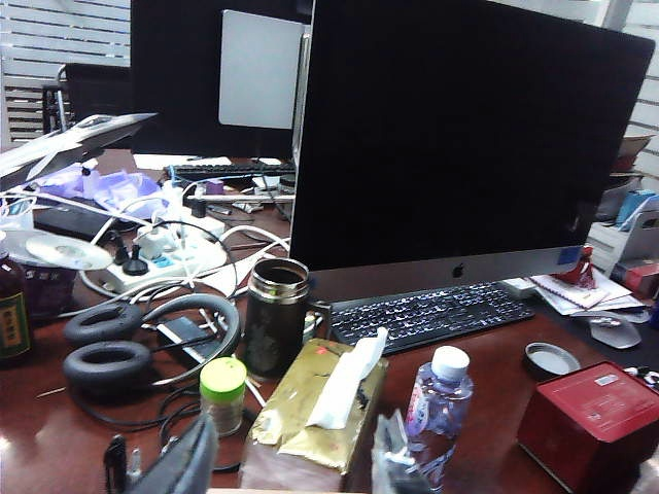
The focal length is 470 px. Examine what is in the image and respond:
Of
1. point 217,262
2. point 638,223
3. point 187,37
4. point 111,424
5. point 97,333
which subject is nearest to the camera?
point 111,424

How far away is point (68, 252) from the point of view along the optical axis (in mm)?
699

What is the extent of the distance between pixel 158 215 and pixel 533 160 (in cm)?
72.1

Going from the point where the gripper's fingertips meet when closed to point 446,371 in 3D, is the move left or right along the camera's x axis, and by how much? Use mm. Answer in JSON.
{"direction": "right", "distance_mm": 116}

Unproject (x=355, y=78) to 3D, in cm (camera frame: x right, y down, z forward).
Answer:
(2.6, -21.1, 59.3)

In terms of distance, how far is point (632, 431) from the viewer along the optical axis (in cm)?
52.9

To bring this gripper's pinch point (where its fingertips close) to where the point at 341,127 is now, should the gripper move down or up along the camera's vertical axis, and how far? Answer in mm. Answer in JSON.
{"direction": "up", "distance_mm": 192}

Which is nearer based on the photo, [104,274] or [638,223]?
[104,274]

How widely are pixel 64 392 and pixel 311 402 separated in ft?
1.051

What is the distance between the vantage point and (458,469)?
1.848 feet

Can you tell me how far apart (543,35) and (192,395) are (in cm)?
71.5

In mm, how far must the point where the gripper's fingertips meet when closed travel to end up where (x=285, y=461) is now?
389

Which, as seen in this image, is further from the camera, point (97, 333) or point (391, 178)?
point (391, 178)

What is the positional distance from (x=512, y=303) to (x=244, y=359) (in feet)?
1.875

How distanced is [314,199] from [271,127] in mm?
551

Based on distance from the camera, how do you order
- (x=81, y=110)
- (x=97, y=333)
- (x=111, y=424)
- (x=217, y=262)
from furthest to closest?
1. (x=81, y=110)
2. (x=217, y=262)
3. (x=97, y=333)
4. (x=111, y=424)

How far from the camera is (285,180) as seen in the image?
128.0 centimetres

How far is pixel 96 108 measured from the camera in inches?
92.94

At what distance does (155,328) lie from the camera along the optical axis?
68.3 cm

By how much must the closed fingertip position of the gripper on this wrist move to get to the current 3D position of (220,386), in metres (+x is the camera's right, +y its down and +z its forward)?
(-0.117, 0.118, 0.421)

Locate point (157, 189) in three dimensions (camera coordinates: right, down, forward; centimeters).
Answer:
(-39.1, -12.2, 103.1)

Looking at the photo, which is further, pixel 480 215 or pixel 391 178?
pixel 480 215

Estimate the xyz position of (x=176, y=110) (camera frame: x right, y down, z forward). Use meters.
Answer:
(-0.353, -0.300, 1.046)

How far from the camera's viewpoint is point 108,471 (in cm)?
34.6

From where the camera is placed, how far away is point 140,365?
575mm

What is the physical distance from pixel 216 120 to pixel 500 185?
2.132 feet

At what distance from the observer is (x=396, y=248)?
743 millimetres
